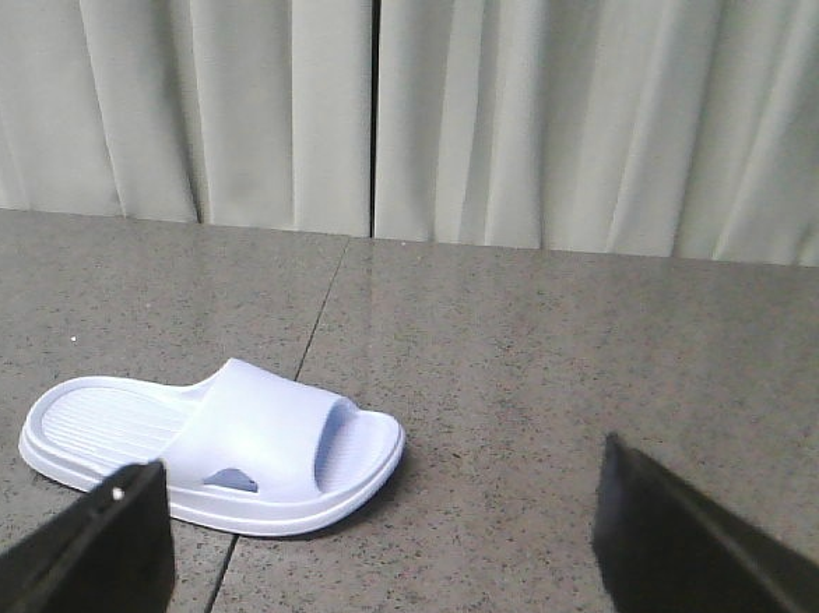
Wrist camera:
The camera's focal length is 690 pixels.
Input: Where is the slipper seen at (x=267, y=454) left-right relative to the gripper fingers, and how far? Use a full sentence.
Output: In the left-right direction, the slipper seen at (x=267, y=454) is displaced from the claw by 63mm to the left.
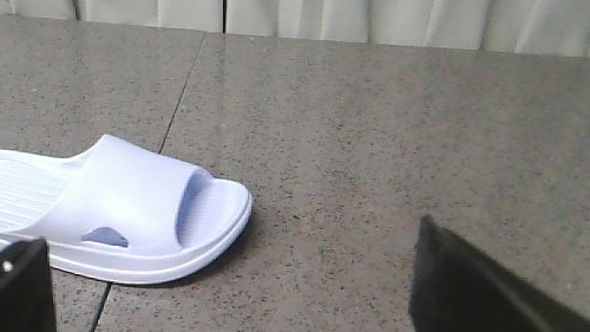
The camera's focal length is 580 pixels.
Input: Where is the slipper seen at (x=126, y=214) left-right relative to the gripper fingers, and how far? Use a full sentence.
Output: In the left-right direction, the slipper seen at (x=126, y=214) is displaced from the claw by 68mm to the left.
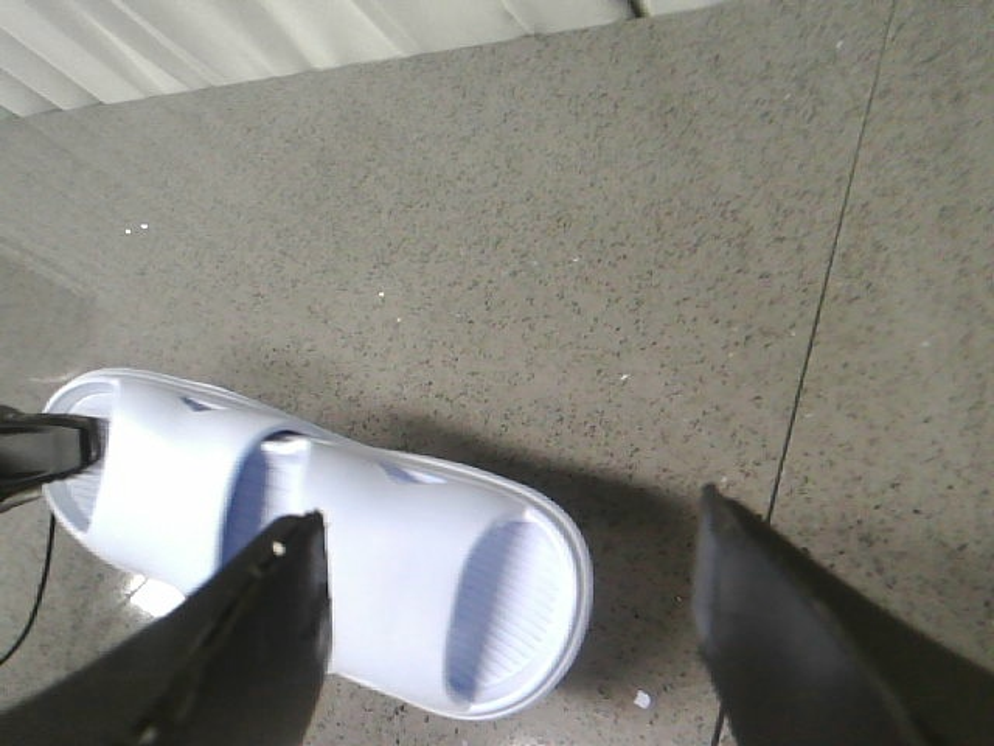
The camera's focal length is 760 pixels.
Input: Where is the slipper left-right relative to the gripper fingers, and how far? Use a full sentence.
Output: In the left-right direction, the slipper is displaced from the claw by 16mm to the left.
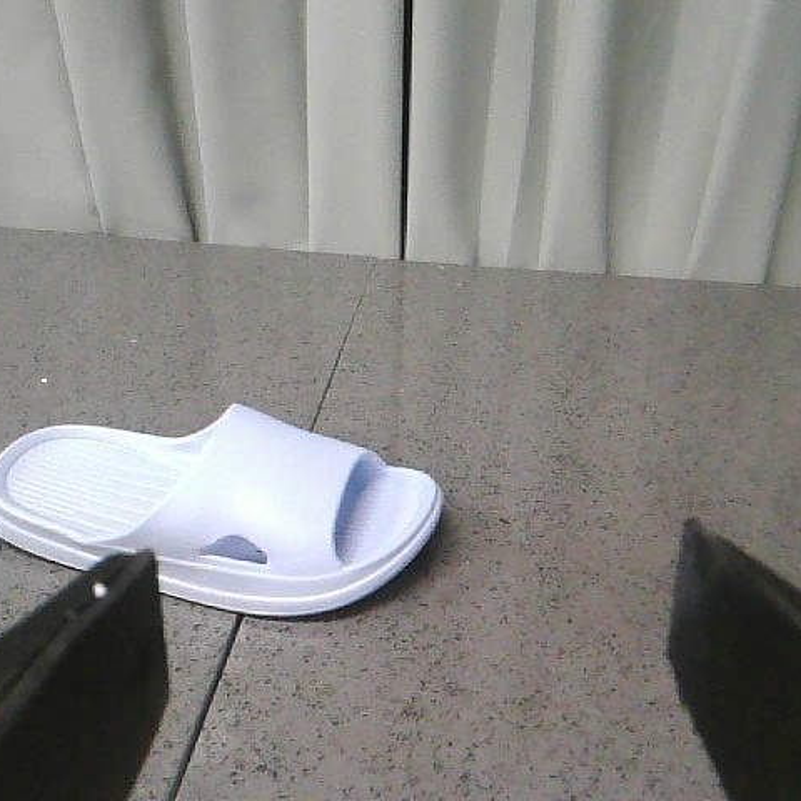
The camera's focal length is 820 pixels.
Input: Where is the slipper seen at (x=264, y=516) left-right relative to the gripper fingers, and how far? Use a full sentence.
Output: In the left-right direction, the slipper seen at (x=264, y=516) is displaced from the claw by 69mm to the left.
